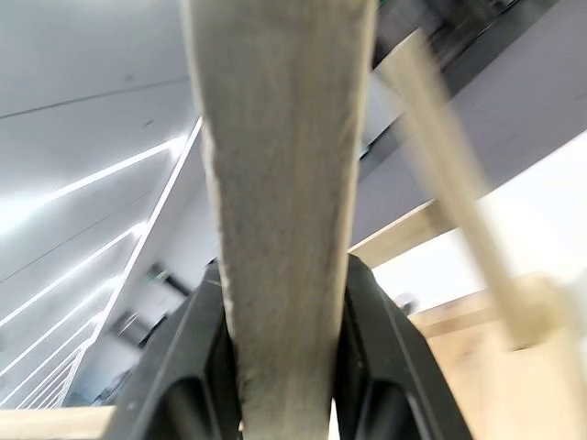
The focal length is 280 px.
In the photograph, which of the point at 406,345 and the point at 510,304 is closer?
the point at 406,345

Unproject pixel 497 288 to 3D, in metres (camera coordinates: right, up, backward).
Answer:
(0.143, -0.037, -0.194)

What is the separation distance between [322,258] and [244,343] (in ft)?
0.082

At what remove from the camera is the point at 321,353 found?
62 mm

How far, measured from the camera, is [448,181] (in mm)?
184

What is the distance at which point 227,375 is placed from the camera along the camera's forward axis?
0.060 metres

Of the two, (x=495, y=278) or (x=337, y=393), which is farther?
(x=495, y=278)

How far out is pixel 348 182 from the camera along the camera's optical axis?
0.179ft

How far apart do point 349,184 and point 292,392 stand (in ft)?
0.161

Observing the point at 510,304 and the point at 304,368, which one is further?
the point at 510,304

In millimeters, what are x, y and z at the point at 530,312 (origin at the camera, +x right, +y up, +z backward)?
(178, -58, -208)

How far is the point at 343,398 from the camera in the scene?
6.2 cm

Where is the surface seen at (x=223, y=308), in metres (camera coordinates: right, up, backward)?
(-0.016, -0.016, -0.062)

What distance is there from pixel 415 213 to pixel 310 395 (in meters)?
0.185

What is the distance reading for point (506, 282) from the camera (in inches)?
7.58

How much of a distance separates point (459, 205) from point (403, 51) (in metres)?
0.103

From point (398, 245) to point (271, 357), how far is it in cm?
20.2

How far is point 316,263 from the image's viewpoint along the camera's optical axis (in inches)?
2.20

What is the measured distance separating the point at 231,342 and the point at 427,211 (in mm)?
190

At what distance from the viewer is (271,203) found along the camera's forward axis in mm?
54

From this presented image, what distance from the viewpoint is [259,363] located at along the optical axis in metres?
0.061
